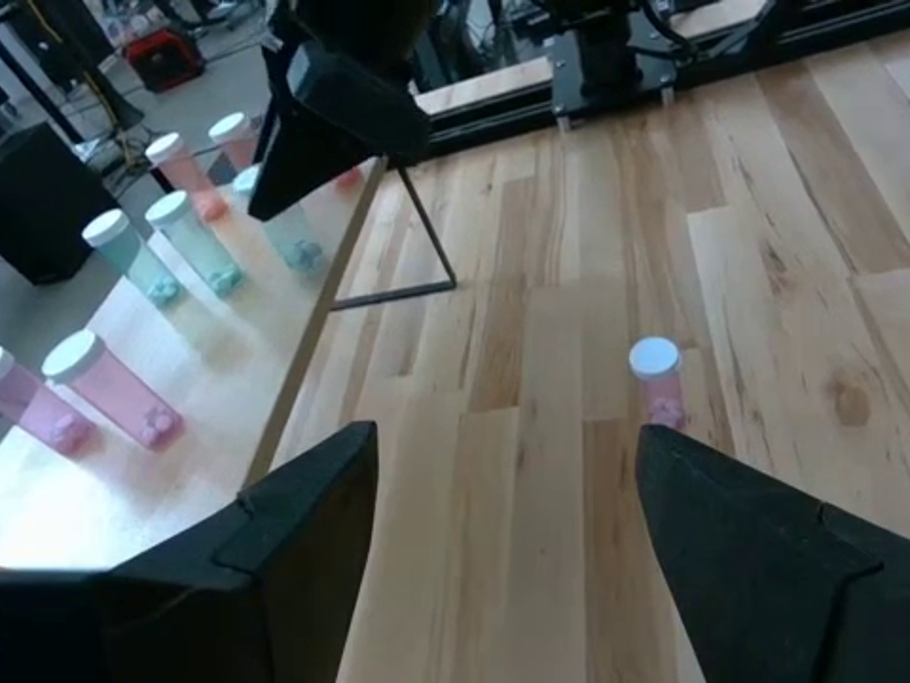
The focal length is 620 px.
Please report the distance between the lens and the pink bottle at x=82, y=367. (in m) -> Looking through the camera, the pink bottle at x=82, y=367 is about 0.273 m away.
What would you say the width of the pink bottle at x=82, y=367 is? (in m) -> For the pink bottle at x=82, y=367, the width is 0.023 m.
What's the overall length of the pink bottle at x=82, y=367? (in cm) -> The length of the pink bottle at x=82, y=367 is about 6.7 cm.
